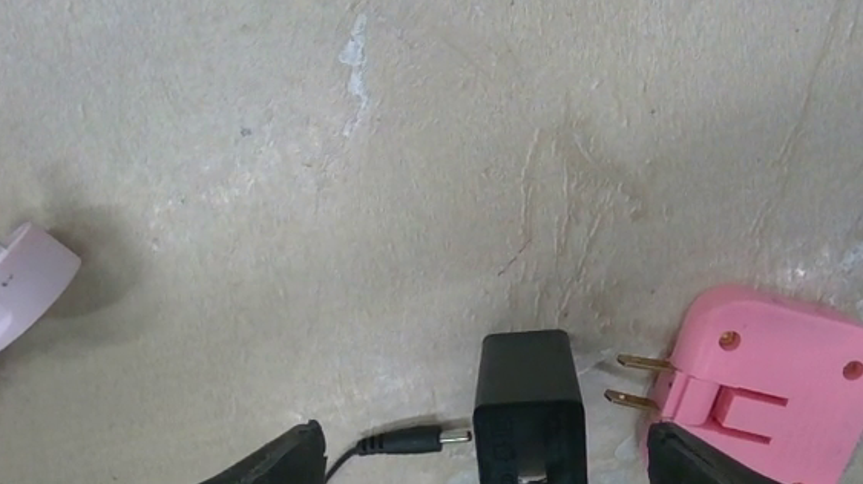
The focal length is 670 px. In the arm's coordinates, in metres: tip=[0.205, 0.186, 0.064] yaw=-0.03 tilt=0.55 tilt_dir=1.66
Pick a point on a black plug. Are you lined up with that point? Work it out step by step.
Black plug: pixel (529, 418)
Where the gripper would land: (489, 442)
Offset right in the image ≈ 0.009 m
Offset up in the image ≈ 0.006 m
Image right, in the arm's axes = (cos(yaw), sin(yaw)) = (cos(-0.03), sin(-0.03)) = (1.000, -0.030)
Image up, in the arm's axes = (-sin(yaw), cos(yaw)) = (0.030, 1.000)
Move = offset right * image right + offset up * image up = 0.009 * (1.000, -0.030) + 0.006 * (0.030, 1.000) = (0.009, 0.006) m
New position = tip + move = (0.205, 0.186) + (0.009, 0.006) = (0.214, 0.192) m
Length of the move = sqrt(0.009^2 + 0.006^2) = 0.011 m
Lined up (within 0.02 m)? 0.011 < 0.02, so yes
